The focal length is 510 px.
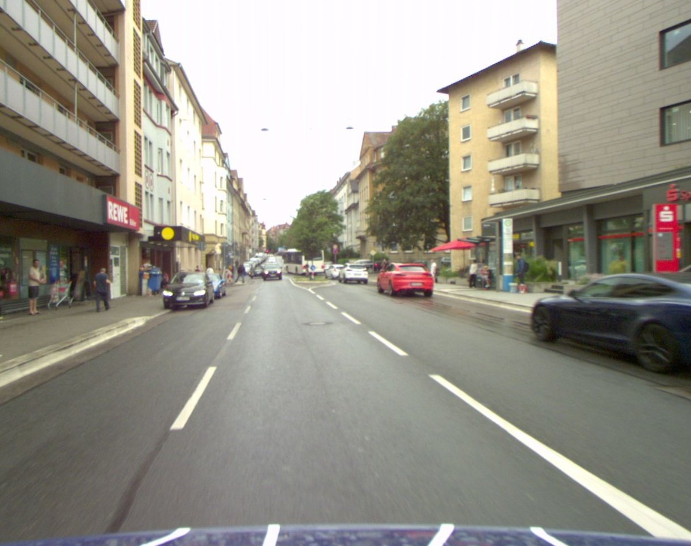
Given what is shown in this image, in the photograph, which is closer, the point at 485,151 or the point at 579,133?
the point at 579,133

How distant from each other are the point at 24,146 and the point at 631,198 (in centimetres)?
2473

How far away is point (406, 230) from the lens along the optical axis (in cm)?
5384

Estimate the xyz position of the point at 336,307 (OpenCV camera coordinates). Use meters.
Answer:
(-0.51, 1.24, 18.57)

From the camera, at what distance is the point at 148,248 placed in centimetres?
2874

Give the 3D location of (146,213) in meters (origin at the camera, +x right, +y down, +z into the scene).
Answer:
(-11.59, -3.42, 28.01)

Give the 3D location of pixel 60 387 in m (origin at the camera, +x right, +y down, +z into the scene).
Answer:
(-4.31, 1.71, 7.15)

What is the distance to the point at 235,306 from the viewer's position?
20263mm

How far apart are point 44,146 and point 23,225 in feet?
10.2

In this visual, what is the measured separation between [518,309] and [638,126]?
45.3ft

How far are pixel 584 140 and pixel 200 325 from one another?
933 inches

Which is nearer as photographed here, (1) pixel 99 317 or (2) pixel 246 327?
(2) pixel 246 327

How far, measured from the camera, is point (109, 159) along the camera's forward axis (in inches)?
847

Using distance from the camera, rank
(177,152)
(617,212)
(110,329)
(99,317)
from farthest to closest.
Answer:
(177,152) > (617,212) > (99,317) > (110,329)

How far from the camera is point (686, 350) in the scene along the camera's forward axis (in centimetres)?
750

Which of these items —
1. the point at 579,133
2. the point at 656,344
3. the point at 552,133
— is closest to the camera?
the point at 656,344

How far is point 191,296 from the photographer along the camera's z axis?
19.2 metres

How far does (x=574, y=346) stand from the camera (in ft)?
32.4

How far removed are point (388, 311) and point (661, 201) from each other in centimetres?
1160

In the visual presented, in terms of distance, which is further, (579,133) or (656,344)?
(579,133)

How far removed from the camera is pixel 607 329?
353 inches

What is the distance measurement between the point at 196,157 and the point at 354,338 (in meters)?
39.5

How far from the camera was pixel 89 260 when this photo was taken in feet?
72.1
